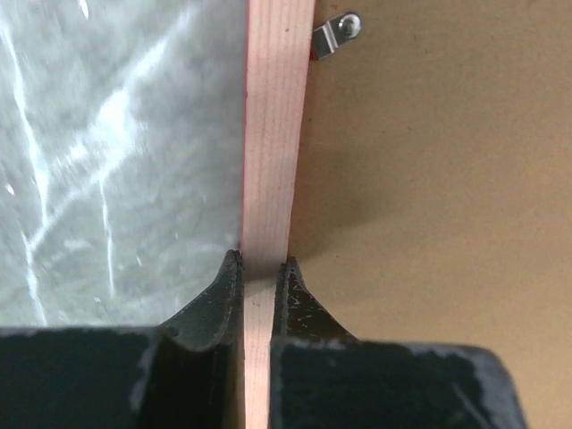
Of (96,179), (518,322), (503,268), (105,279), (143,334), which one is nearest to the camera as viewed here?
(143,334)

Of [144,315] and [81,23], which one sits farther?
[144,315]

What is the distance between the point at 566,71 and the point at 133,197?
154mm

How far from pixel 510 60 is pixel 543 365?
7.84 inches

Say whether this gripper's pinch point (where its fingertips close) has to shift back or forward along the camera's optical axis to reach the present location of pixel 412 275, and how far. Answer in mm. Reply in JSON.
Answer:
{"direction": "forward", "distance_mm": 23}

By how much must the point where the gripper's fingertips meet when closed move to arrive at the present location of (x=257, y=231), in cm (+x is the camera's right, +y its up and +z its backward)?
(-0.3, 1.3, 1.8)

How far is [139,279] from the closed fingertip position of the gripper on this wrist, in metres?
0.06

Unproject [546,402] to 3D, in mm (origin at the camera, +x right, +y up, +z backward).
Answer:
(179, -129, -262)

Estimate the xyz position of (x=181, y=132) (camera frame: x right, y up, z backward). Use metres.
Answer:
(-0.034, 0.027, -0.126)

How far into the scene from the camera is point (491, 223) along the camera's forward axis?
162 mm

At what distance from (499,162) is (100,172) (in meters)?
0.14

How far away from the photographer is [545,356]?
0.23 m

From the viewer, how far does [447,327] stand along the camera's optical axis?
198 millimetres

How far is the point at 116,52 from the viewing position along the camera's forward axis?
109 mm

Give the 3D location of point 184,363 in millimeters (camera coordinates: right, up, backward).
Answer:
(-11, -16, -41)

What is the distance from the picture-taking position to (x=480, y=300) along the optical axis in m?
0.19

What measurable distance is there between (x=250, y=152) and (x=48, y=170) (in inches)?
2.72

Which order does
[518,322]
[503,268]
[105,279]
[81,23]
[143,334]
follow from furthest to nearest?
[518,322] > [503,268] > [105,279] > [81,23] > [143,334]

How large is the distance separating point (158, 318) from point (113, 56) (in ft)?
0.37

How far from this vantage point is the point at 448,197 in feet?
0.49

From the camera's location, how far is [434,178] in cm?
14.4

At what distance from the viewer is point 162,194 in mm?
138

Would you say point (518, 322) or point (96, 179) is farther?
point (518, 322)

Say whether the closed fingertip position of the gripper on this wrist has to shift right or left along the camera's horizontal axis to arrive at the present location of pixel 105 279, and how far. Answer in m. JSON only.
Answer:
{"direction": "left", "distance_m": 0.068}

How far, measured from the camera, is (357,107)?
4.90 inches

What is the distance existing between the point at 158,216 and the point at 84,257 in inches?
1.42
